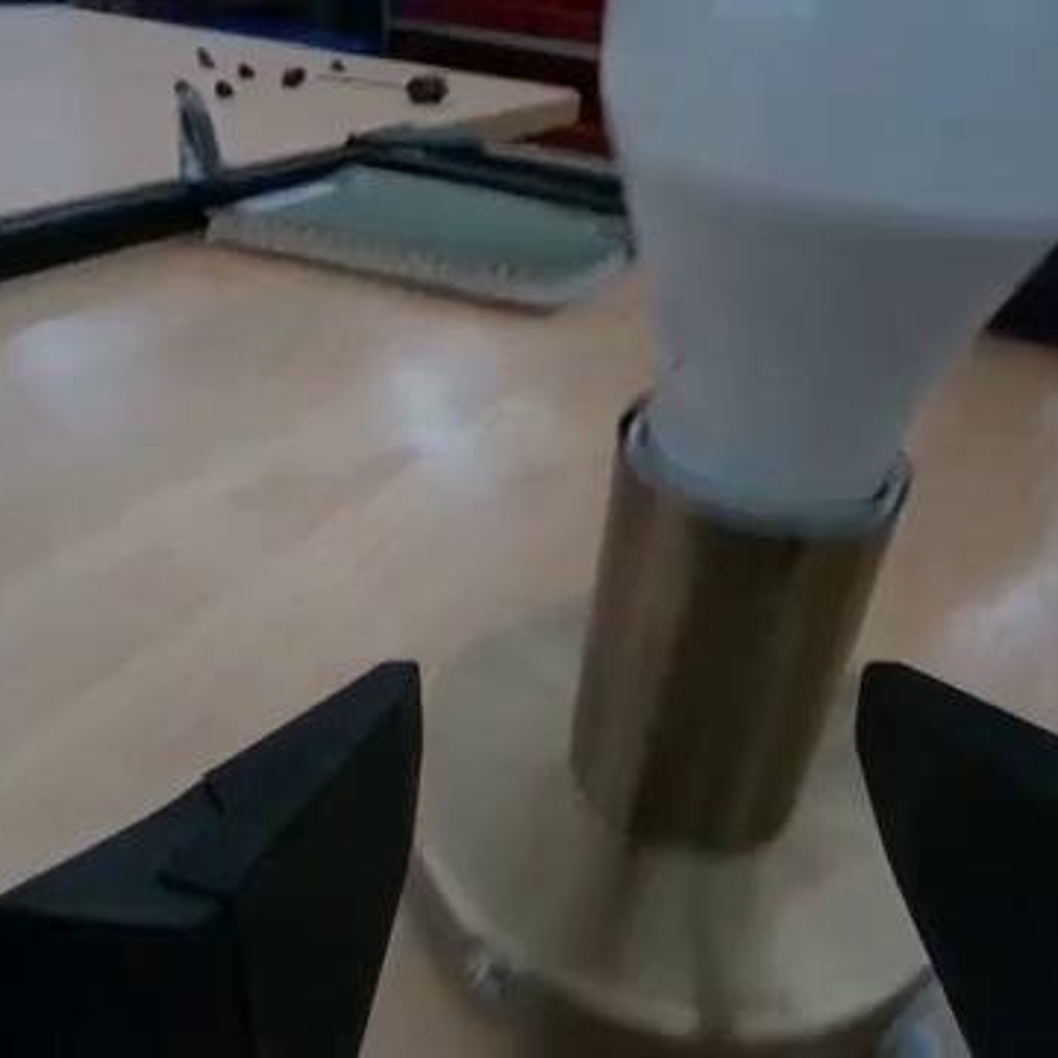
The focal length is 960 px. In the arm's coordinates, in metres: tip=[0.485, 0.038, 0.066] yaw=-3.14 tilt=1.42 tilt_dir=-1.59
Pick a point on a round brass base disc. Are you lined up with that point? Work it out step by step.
Round brass base disc: at (662, 927)
Where the gripper would land if it went straight down: (574, 983)
Error right in the picture ≈ 0.013 m
Error up in the picture ≈ 0.009 m
Picture right, in the arm's axes = (cos(yaw), sin(yaw)) = (cos(-3.14), sin(-3.14)) = (-1.000, -0.002)
Picture up, in the arm's axes = (-sin(yaw), cos(yaw)) = (0.002, -1.000)
Move = error right × picture right + error up × picture up = 0.013 × (-1.000, -0.002) + 0.009 × (0.002, -1.000) = (-0.013, -0.009) m
New position = tip + move = (0.485, 0.038) + (-0.013, -0.009) = (0.472, 0.029) m
Length of the move = √((-0.013)² + (-0.009)²) = 0.016 m
Lined up (within 0.02 m)? 0.016 < 0.02, so yes
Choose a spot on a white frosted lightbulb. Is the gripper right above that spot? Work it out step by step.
White frosted lightbulb: at (868, 207)
Where the gripper would land if it went straight down: (574, 983)
Error right in the picture ≈ 0.013 m
Error up in the picture ≈ 0.010 m
Picture right, in the arm's axes = (cos(yaw), sin(yaw)) = (cos(-3.14), sin(-3.14)) = (-1.000, -0.002)
Picture up, in the arm's axes = (-sin(yaw), cos(yaw)) = (0.002, -1.000)
Move = error right × picture right + error up × picture up = 0.013 × (-1.000, -0.002) + 0.010 × (0.002, -1.000) = (-0.013, -0.010) m
New position = tip + move = (0.485, 0.038) + (-0.013, -0.010) = (0.472, 0.028) m
Length of the move = √((-0.013)² + (-0.010)²) = 0.016 m
Lined up (within 0.02 m)? 0.016 < 0.02, so yes
